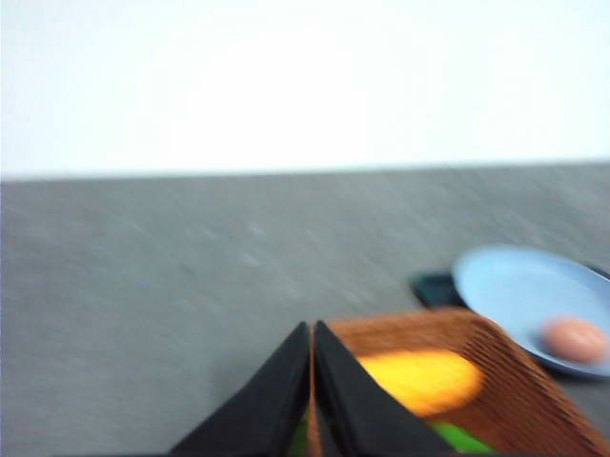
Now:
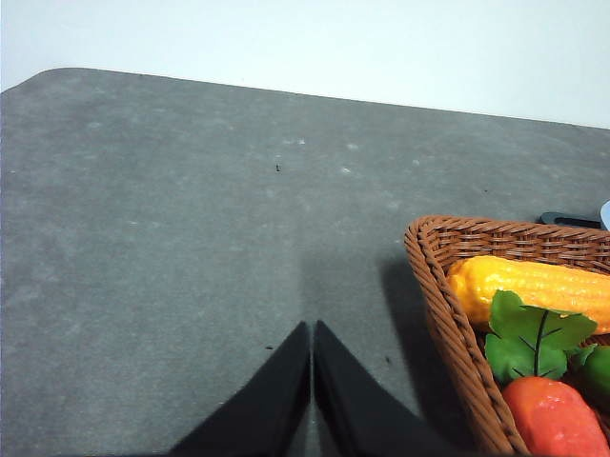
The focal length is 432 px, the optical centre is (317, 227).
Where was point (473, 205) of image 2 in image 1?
[361, 276]
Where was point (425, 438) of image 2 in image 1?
on the gripper
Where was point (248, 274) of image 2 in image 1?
[164, 397]
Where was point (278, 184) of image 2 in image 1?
[189, 288]
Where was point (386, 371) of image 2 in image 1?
out of view
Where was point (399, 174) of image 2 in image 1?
[299, 254]
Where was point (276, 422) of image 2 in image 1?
on the gripper
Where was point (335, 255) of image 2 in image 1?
[241, 358]
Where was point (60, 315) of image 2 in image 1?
out of view
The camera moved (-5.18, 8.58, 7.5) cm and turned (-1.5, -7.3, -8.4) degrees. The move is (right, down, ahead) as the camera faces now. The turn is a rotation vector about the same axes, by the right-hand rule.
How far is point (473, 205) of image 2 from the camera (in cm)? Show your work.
Same point in image 1: (361, 276)
Lens distortion: small
With the camera's turn undone = (361, 276) rotated by (1.5, 7.3, 8.4) degrees = (410, 276)
Parallax in y = 276 - 205 = 71 px
Pixels from centre = 276 - 227 = 49 px
Depth = (focal length * move down - pixels from centre * move ahead) / parallax = (432 * 8.58 - 49 * 7.5) / 71 = (3706.56 - 367.5) / 71 = 3339.06 / 71 = 47.0 cm
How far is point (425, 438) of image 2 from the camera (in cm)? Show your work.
Same point in image 1: it moves with the camera, so can't triangulate
Depth ≈ 7.1 cm
